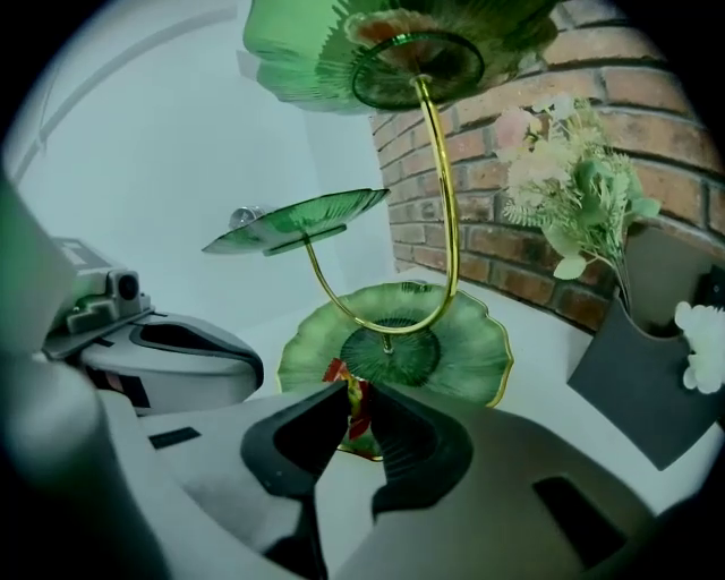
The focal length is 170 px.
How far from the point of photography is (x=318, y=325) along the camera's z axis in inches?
9.54

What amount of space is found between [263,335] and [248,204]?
17.33 inches

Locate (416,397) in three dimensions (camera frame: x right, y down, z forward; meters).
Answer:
(0.027, 0.050, 0.078)

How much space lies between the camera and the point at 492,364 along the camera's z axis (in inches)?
4.77

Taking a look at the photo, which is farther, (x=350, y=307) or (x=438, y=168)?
(x=350, y=307)

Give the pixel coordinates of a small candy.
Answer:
(359, 424)

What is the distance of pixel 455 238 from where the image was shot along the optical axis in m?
0.096

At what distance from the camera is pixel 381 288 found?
0.951 feet

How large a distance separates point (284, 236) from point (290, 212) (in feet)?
0.104

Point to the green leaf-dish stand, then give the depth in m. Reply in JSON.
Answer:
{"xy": [446, 181], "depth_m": 0.081}

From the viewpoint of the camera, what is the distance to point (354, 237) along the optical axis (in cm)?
52.8

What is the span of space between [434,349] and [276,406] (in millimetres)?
169

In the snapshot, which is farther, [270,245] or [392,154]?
[392,154]

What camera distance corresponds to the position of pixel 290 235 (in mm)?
117

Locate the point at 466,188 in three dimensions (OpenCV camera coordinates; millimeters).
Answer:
(191, -202, 257)

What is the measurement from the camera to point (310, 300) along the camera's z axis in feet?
1.995

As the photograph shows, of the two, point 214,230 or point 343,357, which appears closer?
point 343,357

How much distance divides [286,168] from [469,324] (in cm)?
61.8

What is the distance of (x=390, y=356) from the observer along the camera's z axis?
0.639 feet
